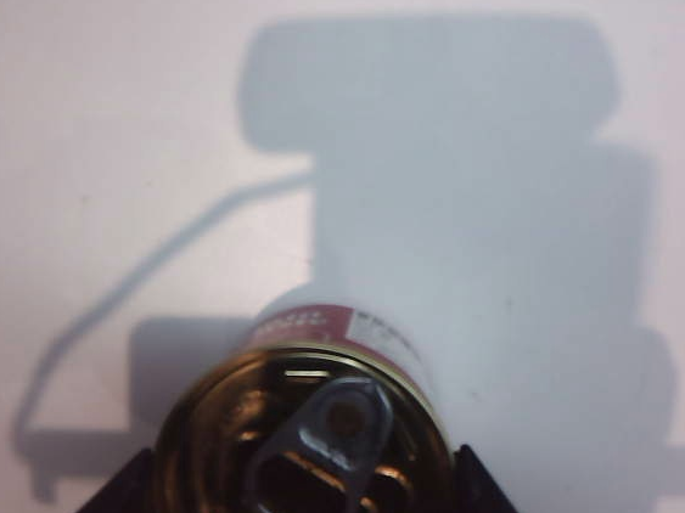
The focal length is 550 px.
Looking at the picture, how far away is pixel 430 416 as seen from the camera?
0.095 m

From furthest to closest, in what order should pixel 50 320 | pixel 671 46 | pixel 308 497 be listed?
pixel 50 320
pixel 671 46
pixel 308 497

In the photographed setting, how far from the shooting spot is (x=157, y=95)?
127 mm

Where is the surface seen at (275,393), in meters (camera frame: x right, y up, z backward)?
(-0.012, -0.024, -0.097)

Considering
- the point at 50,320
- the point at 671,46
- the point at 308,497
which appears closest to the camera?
the point at 308,497

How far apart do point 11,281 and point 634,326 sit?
0.483 ft

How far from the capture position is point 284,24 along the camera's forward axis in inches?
4.83

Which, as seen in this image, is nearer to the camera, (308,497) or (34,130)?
(308,497)

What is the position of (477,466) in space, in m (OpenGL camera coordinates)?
(0.022, -0.034, -0.090)

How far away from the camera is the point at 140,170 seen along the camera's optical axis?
0.130m

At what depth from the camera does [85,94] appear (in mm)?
129

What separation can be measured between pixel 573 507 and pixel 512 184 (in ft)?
0.261

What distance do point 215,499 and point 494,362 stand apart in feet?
0.223

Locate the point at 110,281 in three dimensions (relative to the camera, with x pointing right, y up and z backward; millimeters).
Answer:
(-55, -6, -135)

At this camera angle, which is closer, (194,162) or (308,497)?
(308,497)

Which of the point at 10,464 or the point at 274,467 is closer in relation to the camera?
the point at 274,467

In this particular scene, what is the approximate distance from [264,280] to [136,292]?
0.101ft

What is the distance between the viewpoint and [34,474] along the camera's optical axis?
0.470ft

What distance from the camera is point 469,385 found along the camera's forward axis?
0.131m

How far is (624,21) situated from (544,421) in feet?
0.299

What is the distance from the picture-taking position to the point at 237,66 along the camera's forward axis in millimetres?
125

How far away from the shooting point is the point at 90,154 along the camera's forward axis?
5.14 inches

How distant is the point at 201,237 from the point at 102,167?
28 millimetres
